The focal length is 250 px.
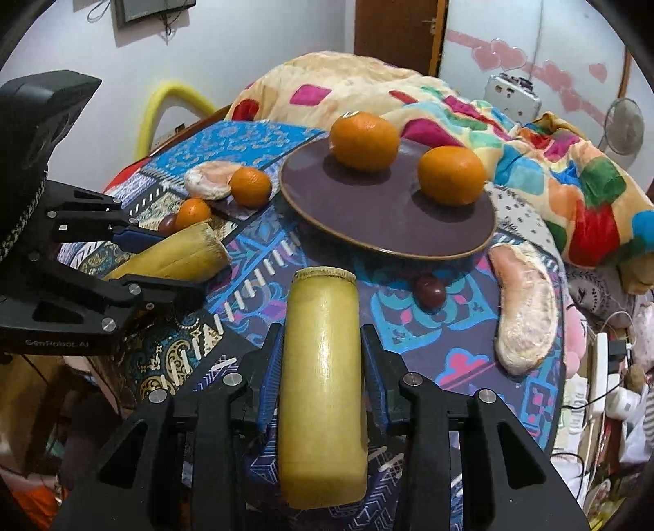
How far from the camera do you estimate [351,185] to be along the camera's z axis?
219 millimetres

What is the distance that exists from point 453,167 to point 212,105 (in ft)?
4.857

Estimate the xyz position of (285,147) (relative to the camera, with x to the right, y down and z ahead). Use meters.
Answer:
(-0.041, -0.152, 0.283)

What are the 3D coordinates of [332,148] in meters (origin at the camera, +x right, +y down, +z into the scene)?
(0.012, -0.115, 0.218)

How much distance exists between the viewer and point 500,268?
16.1cm

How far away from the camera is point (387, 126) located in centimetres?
19.7

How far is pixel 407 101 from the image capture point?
0.488 metres

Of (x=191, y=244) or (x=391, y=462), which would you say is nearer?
(x=391, y=462)

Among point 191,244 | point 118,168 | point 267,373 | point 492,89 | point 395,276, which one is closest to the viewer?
point 267,373

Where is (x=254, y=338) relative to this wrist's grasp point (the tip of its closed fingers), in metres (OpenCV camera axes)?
(-0.037, 0.001, 0.006)

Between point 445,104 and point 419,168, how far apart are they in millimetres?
694

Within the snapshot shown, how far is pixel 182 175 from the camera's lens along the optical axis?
9.88 inches

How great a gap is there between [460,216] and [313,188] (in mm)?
131

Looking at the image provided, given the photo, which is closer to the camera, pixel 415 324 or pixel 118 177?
pixel 415 324

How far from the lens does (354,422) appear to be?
8.1 centimetres

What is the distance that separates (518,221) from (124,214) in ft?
1.142

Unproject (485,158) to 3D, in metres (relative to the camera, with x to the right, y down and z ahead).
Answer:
(0.317, -0.215, 0.371)

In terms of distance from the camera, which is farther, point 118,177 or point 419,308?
point 118,177

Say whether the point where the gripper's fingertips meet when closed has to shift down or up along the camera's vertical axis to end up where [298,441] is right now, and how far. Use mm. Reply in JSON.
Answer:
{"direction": "down", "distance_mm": 24}

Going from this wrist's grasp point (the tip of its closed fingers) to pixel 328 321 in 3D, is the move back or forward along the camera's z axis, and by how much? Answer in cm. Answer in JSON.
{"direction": "back", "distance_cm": 2.9}

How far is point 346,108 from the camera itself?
18.13 inches

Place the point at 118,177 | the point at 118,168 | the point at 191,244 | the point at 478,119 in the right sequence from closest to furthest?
the point at 191,244 < the point at 118,177 < the point at 478,119 < the point at 118,168

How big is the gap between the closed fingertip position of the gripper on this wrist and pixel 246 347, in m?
0.042

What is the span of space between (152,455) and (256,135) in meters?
0.357

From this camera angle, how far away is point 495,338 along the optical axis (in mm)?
134

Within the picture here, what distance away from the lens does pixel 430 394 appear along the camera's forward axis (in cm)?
6.7

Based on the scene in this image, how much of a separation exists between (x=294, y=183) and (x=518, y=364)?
21.4cm
